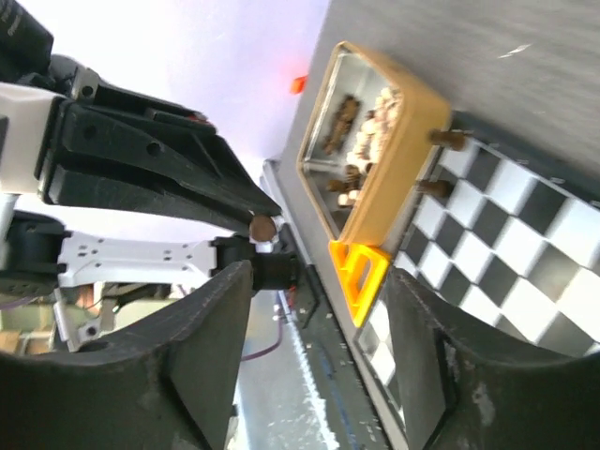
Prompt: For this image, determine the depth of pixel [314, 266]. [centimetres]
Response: Estimated at 64 cm.

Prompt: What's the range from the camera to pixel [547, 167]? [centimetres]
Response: 26 cm.

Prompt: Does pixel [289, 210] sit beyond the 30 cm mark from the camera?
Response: Yes

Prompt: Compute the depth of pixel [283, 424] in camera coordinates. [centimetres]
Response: 69 cm or so.

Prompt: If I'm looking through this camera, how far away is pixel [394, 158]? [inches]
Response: Depth: 15 in.

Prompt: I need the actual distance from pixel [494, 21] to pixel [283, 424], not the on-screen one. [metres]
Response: Best guess: 0.65 m.

